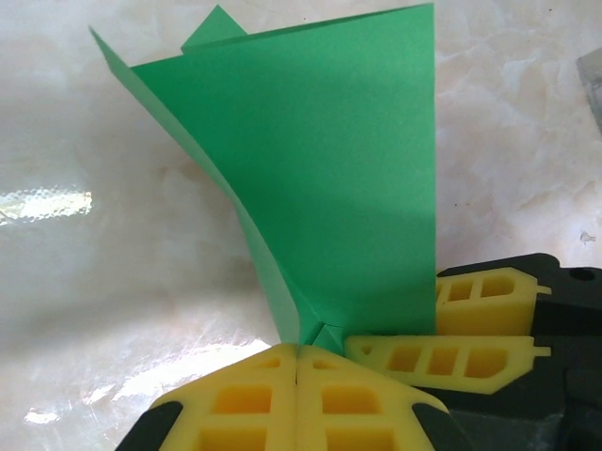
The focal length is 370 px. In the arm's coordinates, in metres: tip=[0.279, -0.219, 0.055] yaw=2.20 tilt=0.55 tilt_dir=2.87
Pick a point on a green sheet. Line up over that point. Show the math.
Green sheet: pixel (308, 119)
Going straight down, the gripper lands at: (247, 312)
Gap right in the picture ≈ 0.000 m
Gap up in the picture ≈ 0.059 m
Picture right, in the arm's axes = (cos(yaw), sin(yaw)) = (cos(2.20), sin(2.20)) = (-0.589, 0.808)
Picture up, in the arm's axes = (-sin(yaw), cos(yaw)) = (-0.808, -0.589)
Move = gap right * picture right + gap up * picture up = 0.000 * (-0.589, 0.808) + 0.059 * (-0.808, -0.589) = (-0.048, -0.035) m
Goal = tip + move = (0.279, -0.219) + (-0.048, -0.035) = (0.231, -0.254) m
Length of the move = sqrt((-0.048)^2 + (-0.035)^2) = 0.059 m
Already lined up (within 0.02 m)? 0.059 >= 0.02, so no
